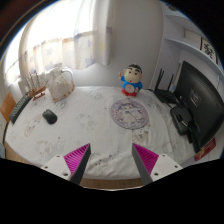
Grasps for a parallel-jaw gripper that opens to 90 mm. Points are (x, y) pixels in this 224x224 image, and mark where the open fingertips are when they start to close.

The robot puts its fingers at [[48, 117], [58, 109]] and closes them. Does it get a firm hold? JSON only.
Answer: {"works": false, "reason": "finger_hits_object"}

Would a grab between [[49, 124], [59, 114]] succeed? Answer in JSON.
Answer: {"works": false, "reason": "slips"}

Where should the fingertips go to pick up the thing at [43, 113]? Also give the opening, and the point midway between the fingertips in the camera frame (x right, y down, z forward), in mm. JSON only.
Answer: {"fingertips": [[44, 121], [54, 111]], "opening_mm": 84, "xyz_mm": [-362, 28, 408]}

